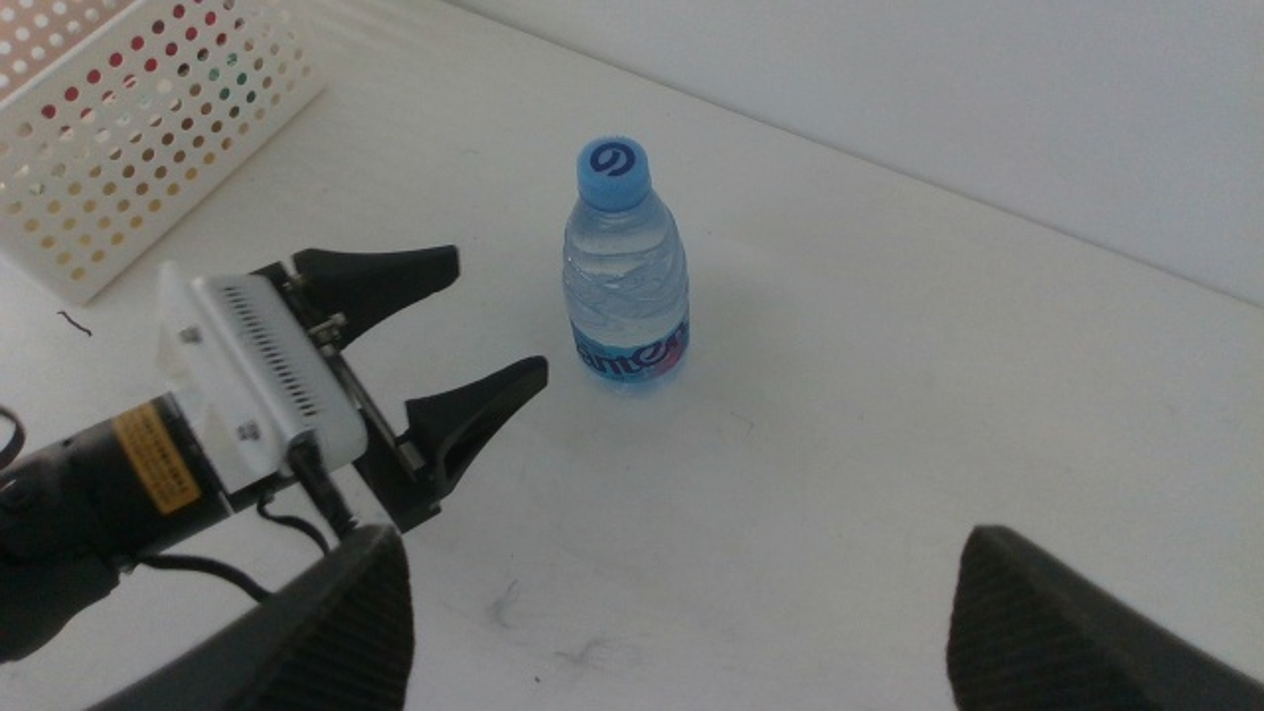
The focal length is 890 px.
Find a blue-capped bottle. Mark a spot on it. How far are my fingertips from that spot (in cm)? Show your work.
Where the fingertips would meet: pixel (682, 592), depth ~ 11.9 cm
Blue-capped bottle: pixel (627, 267), depth ~ 40.6 cm
Forward = object depth - fingertip depth = 40.6 - 11.9 = 28.7 cm
Right of the fingertips ~ -0.9 cm
Down from the fingertips ~ -7.1 cm
Total distance = sqrt(forward**2 + right**2 + down**2) = sqrt(28.7**2 + (-0.9)**2 + (-7.1)**2) = 29.6 cm
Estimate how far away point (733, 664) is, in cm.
44.0
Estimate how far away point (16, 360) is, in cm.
54.4
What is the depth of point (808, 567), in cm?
46.3
